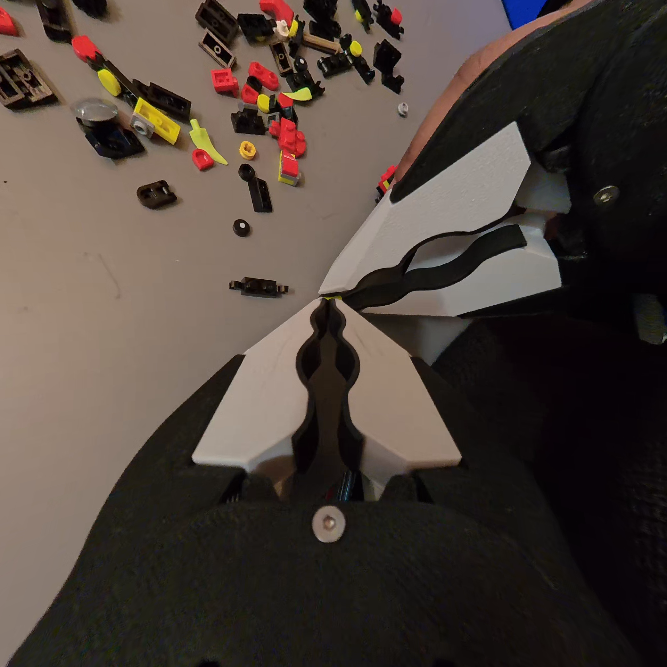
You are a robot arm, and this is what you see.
the spot at (65, 4) range from camera: 11.2 cm
the spot at (623, 582) vs the spot at (215, 38) farther: the spot at (215, 38)
the spot at (321, 328) depth from viewpoint: 12.4 cm
the spot at (321, 328) to the spot at (215, 38) dist: 15.1 cm
the spot at (472, 573) observed depth: 4.5 cm
the spot at (372, 133) distance from viewpoint: 19.2 cm
the spot at (569, 494) camera distance: 14.2 cm
